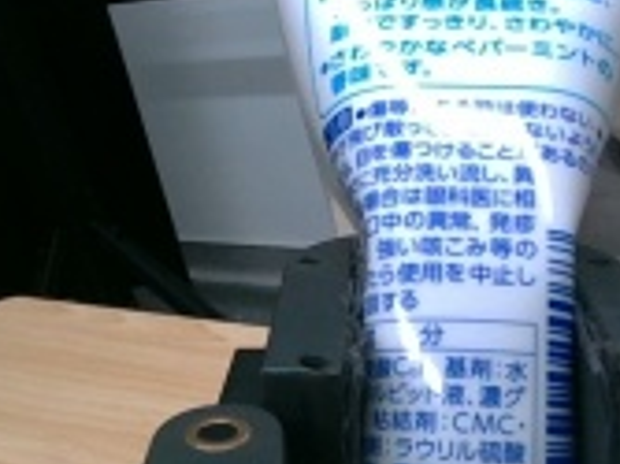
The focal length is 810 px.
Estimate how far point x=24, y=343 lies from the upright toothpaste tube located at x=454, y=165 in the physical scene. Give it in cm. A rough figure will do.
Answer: Roughly 49 cm
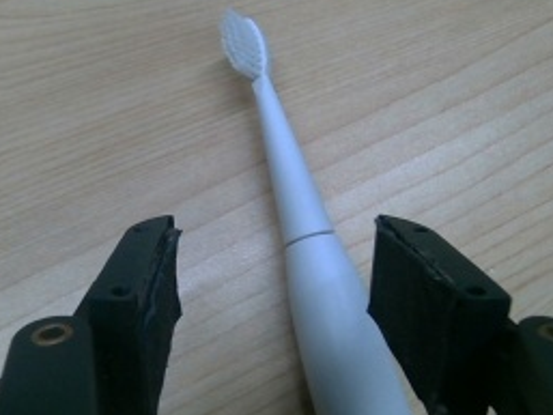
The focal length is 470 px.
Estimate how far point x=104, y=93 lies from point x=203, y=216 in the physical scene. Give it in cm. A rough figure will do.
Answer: Roughly 6 cm
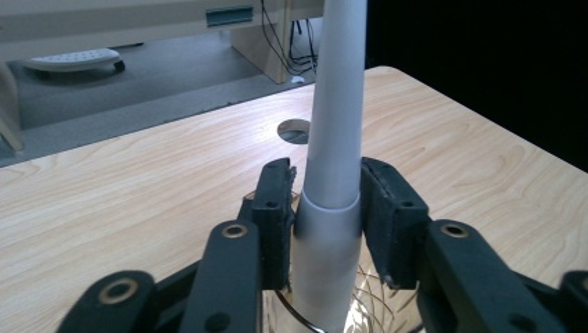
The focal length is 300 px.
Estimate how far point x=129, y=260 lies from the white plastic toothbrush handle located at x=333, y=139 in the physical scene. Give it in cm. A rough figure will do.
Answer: Roughly 21 cm
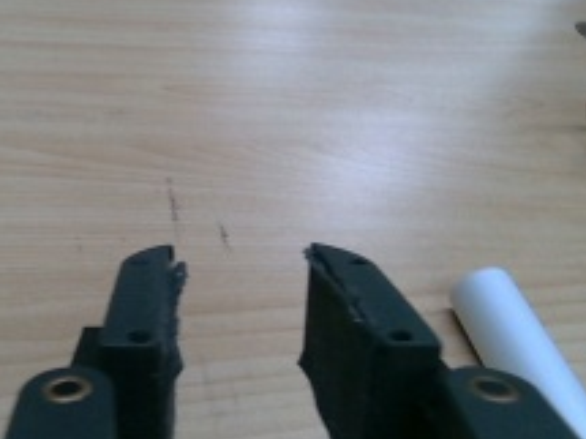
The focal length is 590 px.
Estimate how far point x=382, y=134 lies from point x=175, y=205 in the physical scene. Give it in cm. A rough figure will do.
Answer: Roughly 14 cm
